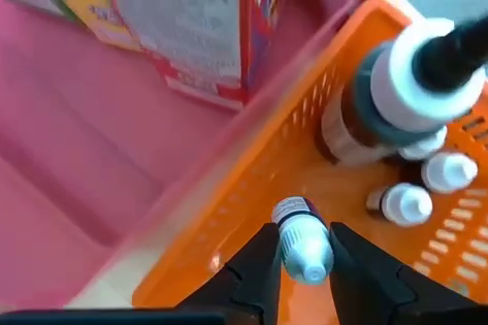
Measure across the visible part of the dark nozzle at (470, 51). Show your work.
True size ≈ 1.0 cm
Edges: (457, 26), (479, 67)
Apparent size = √((479 − 457)² + (67 − 26)²) = 47 px
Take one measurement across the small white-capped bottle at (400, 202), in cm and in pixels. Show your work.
True size ≈ 1.8 cm
Edges: (392, 220), (409, 184)
Apparent size = √((409 − 392)² + (220 − 184)²) = 40 px
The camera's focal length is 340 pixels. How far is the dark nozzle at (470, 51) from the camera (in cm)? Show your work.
Distance = focal length × true size ÷ apparent size = 340 × 1.0 ÷ 47 = 7.2 cm
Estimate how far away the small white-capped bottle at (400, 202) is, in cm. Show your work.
Distance = focal length × true size ÷ apparent size = 340 × 1.8 ÷ 40 = 15.3 cm
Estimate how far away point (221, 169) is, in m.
0.182
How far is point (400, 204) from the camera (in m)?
0.145
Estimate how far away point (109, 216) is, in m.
0.177
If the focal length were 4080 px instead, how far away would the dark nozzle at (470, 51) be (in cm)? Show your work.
Distance = focal length × true size ÷ apparent size = 4080 × 1.0 ÷ 47 = 86.8 cm
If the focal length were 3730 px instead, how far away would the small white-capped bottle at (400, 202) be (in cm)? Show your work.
Distance = focal length × true size ÷ apparent size = 3730 × 1.8 ÷ 40 = 167.8 cm
